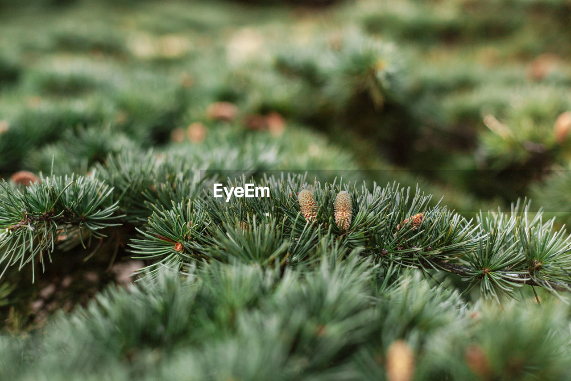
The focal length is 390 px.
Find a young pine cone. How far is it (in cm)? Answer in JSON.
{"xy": [343, 210], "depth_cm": 38.2}
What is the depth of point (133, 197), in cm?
47.1
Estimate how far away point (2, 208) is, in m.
0.397
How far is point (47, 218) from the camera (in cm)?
40.5
